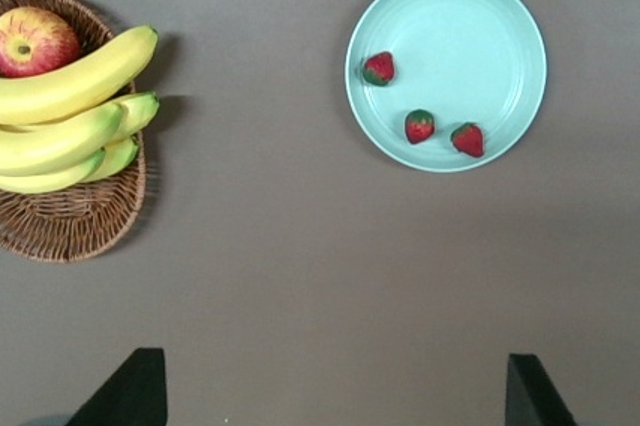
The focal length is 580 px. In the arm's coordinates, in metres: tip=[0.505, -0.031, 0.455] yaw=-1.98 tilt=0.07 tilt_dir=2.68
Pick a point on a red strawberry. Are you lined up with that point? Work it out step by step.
Red strawberry: pixel (466, 137)
Spot straight below the gripper: (365, 158)
Gap right in the image ≈ 0.103 m
Gap up in the image ≈ 0.025 m
Image right, in the arm's axes = (cos(yaw), sin(yaw)) = (cos(-1.98), sin(-1.98)) = (-0.398, -0.917)
Image up, in the arm's axes = (-sin(yaw), cos(yaw)) = (0.917, -0.398)
Move = gap right × image right + gap up × image up = 0.103 × (-0.398, -0.917) + 0.025 × (0.917, -0.398) = (-0.018, -0.104) m
Goal = tip + move = (0.505, -0.031) + (-0.018, -0.104) = (0.487, -0.135) m
Distance to move = √((-0.018)² + (-0.104)²) = 0.106 m
Lined up (within 0.02 m)? 0.106 ≥ 0.02, so no
